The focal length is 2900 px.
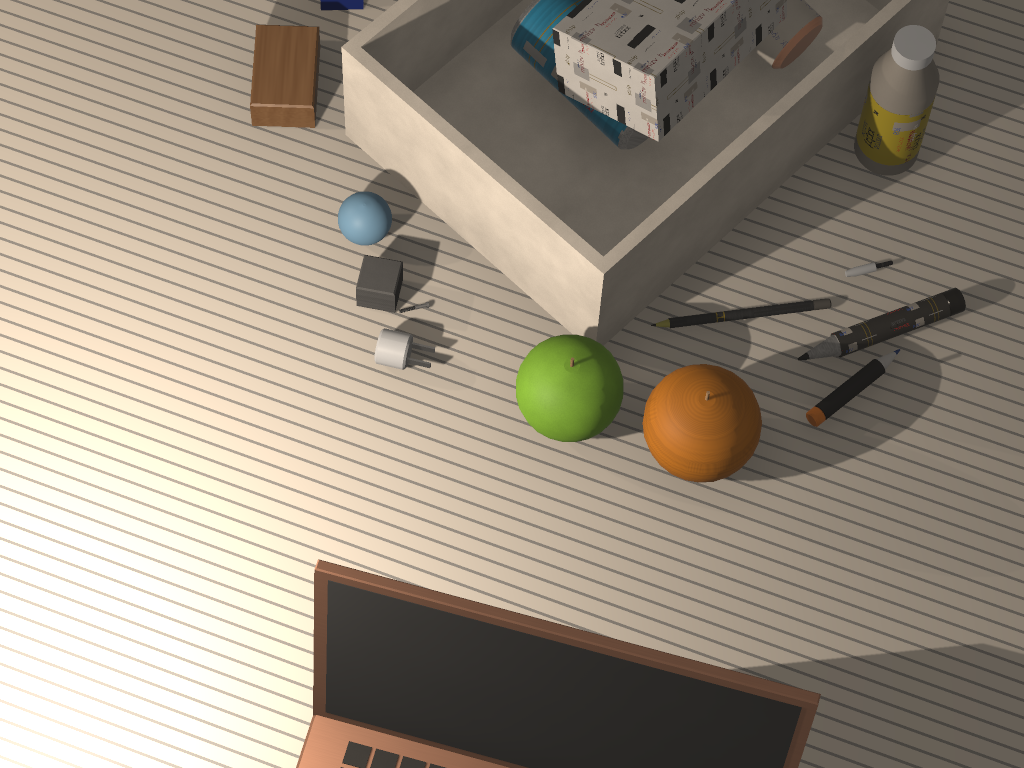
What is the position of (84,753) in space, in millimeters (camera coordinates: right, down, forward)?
(-289, 249, 1955)

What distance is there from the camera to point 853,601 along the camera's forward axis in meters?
2.020

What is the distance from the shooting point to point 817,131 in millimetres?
2146

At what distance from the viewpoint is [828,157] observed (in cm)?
218.1

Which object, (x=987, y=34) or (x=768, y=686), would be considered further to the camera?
(x=987, y=34)

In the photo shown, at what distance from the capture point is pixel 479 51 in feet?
7.254

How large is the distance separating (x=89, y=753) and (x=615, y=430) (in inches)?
17.16

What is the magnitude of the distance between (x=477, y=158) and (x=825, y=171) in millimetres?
296

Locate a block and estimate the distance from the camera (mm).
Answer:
(379, 283), 2089 mm

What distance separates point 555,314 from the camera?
210.7 centimetres

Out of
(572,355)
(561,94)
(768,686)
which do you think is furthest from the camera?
(561,94)

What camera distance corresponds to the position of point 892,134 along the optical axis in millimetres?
2123

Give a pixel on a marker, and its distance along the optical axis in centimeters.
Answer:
[849,389], 207.9 centimeters

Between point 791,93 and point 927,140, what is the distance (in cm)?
17.2

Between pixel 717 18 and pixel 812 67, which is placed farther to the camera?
pixel 812 67

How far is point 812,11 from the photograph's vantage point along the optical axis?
217.9 centimetres

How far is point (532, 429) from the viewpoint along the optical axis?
81.59 inches

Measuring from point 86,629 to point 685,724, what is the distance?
43.7cm

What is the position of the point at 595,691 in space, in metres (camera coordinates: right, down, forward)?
(0.053, 0.194, 1.827)
